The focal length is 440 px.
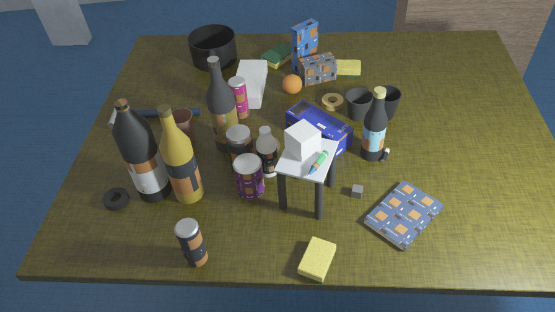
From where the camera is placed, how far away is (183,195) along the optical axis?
1139 mm

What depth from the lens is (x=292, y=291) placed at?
184.1cm

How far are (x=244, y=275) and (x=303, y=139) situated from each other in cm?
34.2

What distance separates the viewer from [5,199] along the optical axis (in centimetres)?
227.5

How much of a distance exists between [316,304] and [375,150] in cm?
87.0

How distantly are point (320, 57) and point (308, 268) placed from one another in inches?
30.17

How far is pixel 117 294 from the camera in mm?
1873

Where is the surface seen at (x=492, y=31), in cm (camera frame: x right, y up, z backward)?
(81.3, 47.0, -165.6)

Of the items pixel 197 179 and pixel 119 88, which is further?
pixel 119 88

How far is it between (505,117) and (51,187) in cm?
215.2

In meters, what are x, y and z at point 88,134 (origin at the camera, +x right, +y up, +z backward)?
(-0.593, 0.067, -1.375)

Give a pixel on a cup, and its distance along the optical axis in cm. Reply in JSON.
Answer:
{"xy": [183, 117], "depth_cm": 131.7}

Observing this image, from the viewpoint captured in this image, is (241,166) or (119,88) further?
(119,88)

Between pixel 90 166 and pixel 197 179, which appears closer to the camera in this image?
pixel 197 179

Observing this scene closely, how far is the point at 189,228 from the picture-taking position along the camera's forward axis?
3.113 ft

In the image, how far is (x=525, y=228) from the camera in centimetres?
105.8

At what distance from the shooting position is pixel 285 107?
1.416m

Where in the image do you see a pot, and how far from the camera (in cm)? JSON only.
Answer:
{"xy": [212, 41], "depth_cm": 166.4}

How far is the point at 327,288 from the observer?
3.276 ft

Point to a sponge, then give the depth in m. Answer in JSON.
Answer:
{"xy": [316, 259], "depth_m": 0.998}
